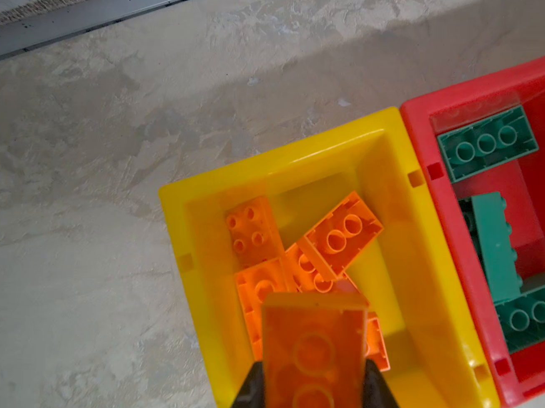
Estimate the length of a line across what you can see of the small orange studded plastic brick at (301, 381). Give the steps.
Actual span: about 2.9 cm
Opposite edges: (264, 381), (363, 381)
Span in pixels = 363 - 264 = 99 px
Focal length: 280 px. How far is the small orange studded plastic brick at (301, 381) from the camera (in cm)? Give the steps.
Depth = focal length * actual span / span in pixels = 280 * 2.9 / 99 = 8.2 cm
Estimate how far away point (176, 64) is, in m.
0.211
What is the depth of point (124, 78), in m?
0.210
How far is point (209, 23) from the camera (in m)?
0.214
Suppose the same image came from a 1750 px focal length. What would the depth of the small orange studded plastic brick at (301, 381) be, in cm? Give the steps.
Depth = focal length * actual span / span in pixels = 1750 * 2.9 / 99 = 51.3 cm
